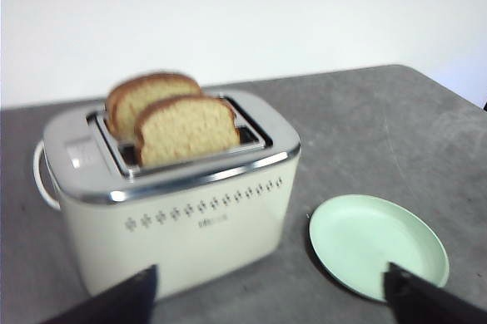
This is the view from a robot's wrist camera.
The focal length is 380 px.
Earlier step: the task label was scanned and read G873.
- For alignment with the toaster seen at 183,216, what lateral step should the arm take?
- 8.5cm left
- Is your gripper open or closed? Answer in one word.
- Open
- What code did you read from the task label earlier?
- G873
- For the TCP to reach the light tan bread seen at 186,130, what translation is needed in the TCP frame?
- 8.2cm left, then 0.8cm up, then 24.6cm forward
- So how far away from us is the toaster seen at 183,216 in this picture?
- 36.3cm
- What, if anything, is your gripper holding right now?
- Nothing
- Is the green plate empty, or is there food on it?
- The green plate is empty.
